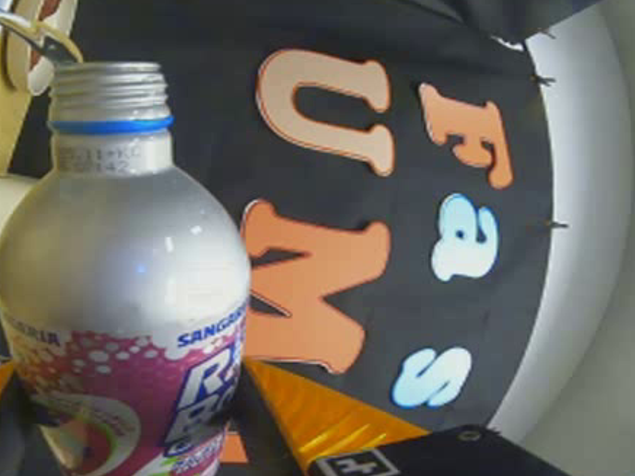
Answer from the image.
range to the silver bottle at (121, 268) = 8.9 centimeters
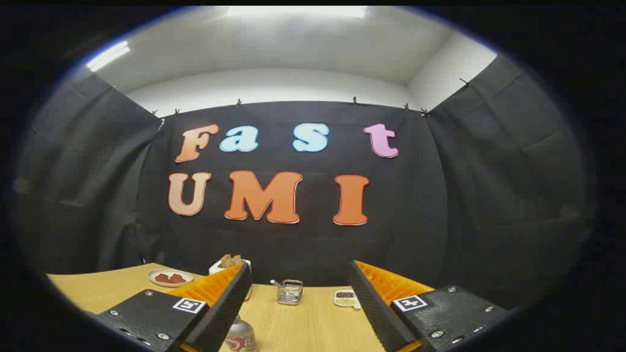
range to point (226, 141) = 98.5 centimeters
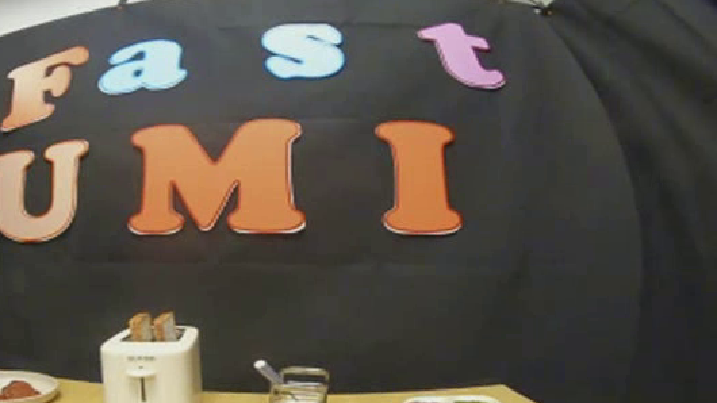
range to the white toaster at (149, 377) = 47.6 centimeters
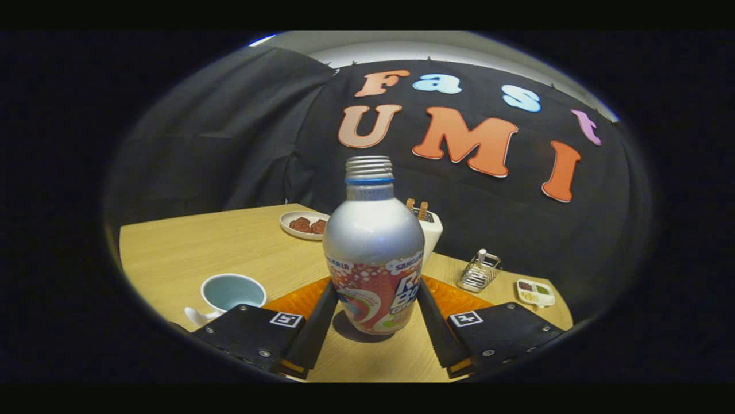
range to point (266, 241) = 44.1 centimeters
